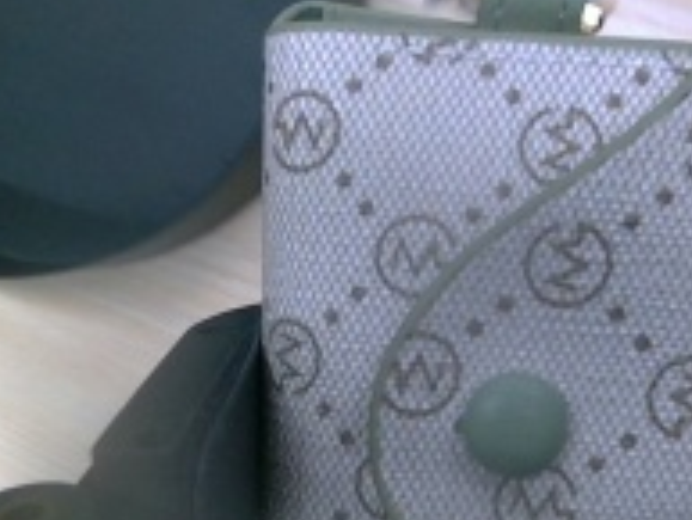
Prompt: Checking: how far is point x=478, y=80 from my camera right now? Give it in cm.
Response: Looks like 7.5 centimetres.

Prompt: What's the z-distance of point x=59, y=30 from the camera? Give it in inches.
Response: Depth: 7.6 inches.

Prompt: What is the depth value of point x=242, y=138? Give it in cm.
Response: I'd say 18.5 centimetres.

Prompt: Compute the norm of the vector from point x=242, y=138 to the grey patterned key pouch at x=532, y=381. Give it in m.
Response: Around 0.123 metres.

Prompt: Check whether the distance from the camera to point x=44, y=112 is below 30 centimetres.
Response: Yes.

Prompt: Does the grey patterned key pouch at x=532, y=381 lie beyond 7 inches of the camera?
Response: No.

